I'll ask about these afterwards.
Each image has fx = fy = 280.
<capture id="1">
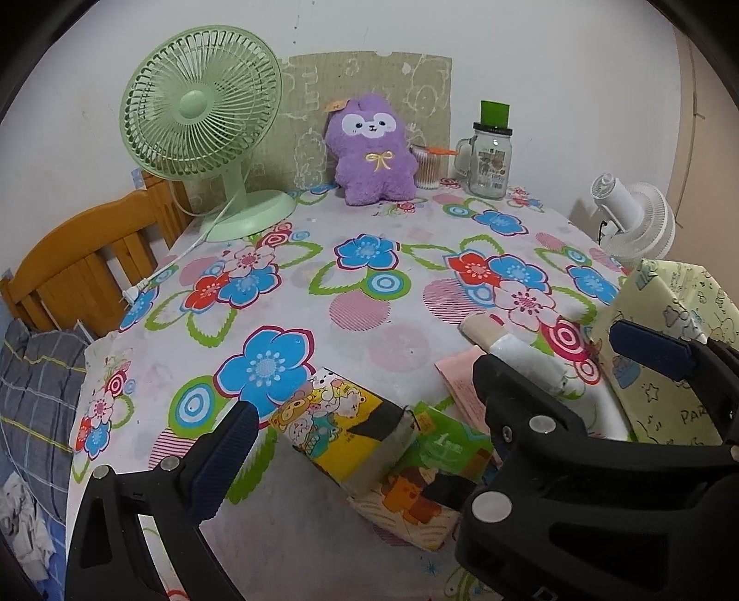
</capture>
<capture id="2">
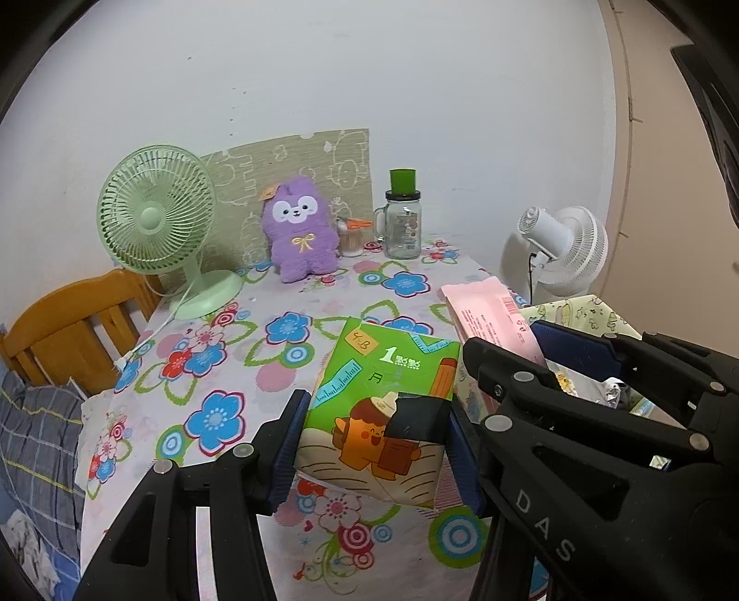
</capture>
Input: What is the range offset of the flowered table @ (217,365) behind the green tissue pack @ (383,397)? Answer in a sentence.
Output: Relative to the camera, the flowered table @ (217,365) is deeper than the green tissue pack @ (383,397) by 10.0 inches.
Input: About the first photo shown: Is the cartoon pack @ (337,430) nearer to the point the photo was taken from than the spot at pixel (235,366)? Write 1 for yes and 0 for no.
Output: 1
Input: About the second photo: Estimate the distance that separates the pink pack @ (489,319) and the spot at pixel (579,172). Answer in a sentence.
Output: distance from the pink pack @ (489,319) to the spot at pixel (579,172) is roughly 42.5 inches
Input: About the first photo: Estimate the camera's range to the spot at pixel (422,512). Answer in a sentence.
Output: The estimated depth of the spot at pixel (422,512) from the camera is 4.4 inches.
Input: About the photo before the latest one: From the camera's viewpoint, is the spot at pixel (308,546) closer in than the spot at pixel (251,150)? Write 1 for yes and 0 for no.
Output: 1
